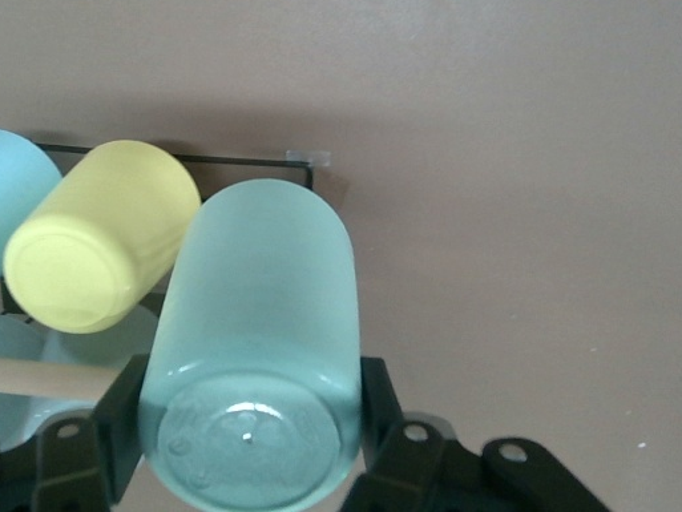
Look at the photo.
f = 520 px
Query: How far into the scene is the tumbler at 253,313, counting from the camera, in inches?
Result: About 5.1 inches
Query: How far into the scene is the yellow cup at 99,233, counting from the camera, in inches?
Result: About 8.2 inches
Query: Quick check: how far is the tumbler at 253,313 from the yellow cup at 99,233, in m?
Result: About 0.104 meters
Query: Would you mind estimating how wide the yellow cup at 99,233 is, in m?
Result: About 0.061 meters
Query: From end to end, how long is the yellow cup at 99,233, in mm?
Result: About 102 millimeters
